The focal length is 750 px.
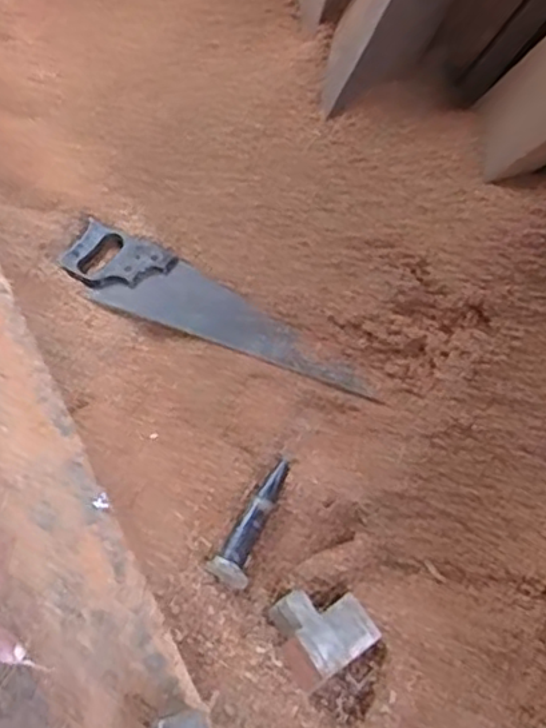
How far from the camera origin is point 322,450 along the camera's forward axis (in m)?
0.908

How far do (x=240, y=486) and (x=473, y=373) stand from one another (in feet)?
0.968

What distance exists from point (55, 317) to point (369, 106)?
46.4 cm

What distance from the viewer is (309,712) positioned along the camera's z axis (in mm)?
808

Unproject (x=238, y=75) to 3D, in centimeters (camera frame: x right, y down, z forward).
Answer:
(-4.7, -39.2, 99.5)

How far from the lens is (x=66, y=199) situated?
0.993 m

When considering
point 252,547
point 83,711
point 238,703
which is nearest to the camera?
point 83,711

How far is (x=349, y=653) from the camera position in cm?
81.0

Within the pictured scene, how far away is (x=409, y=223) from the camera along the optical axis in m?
0.879

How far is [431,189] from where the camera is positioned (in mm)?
867

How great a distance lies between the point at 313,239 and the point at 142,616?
50.8 cm

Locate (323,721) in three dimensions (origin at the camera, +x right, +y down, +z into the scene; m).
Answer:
(0.051, 0.369, 0.808)

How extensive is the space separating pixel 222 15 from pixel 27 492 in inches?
28.39

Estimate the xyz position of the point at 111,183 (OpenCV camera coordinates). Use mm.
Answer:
(-226, -252, 1021)

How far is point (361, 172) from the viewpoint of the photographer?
0.903 m

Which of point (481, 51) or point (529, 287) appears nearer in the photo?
point (529, 287)

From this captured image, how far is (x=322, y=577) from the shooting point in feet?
2.883

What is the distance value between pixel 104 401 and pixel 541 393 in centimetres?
49.2

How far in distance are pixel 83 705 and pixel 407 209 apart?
0.614 m

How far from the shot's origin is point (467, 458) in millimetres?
863

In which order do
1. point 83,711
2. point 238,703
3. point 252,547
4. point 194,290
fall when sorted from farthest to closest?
point 194,290 → point 252,547 → point 238,703 → point 83,711

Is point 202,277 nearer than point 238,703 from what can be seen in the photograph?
No

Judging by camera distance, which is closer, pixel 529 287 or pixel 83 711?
pixel 83 711
